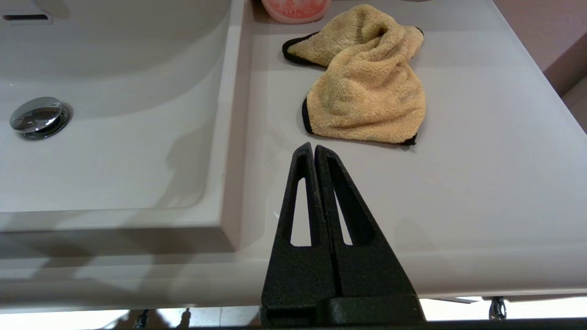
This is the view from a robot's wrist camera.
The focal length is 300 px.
Camera distance of the spot at (289, 48)? In centimeters, please. Digits only.
38.4
Which is the more faraway one, the spot at (106, 159) or the towel seen at (367, 87)?
spot at (106, 159)
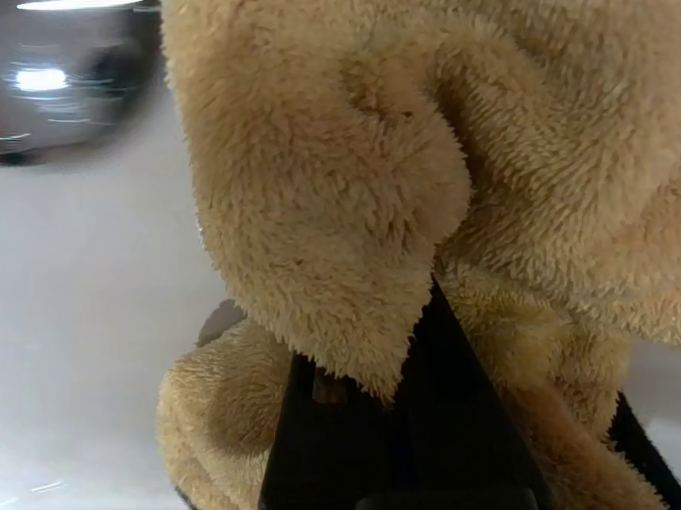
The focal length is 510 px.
Camera distance of the spot at (193, 306)? In centimeters, please. Digits only.
15.8
Which is the more faraway one, the spot at (51, 32) or the spot at (138, 308)?
spot at (138, 308)
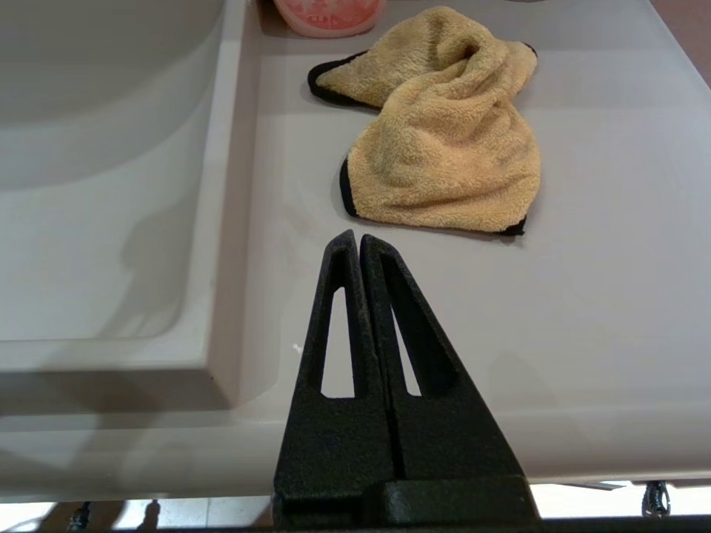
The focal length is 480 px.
Camera distance of the off-white counter seen at (592, 310)? In centimeters, please. Digits only.
29.0
Which is the more faraway one, the sink basin seen at (37, 252) or the spot at (539, 337)?
sink basin seen at (37, 252)
